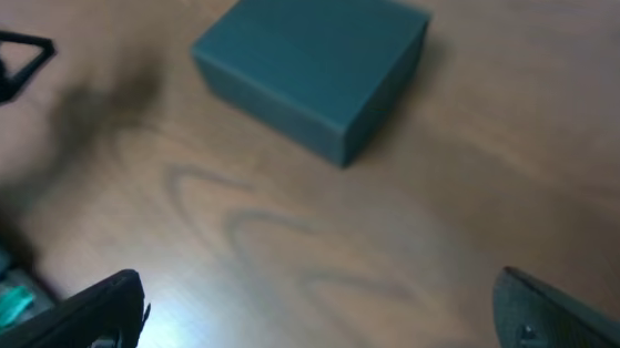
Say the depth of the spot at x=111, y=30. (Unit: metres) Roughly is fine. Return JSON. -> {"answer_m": 0.53}
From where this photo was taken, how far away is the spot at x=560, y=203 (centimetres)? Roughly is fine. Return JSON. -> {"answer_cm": 37}
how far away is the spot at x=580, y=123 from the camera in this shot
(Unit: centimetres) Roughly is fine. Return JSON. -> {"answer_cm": 41}
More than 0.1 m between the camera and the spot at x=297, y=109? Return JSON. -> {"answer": true}
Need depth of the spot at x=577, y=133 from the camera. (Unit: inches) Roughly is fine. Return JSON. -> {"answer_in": 16}
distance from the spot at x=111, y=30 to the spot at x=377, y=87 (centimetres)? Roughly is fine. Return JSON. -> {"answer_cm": 43}
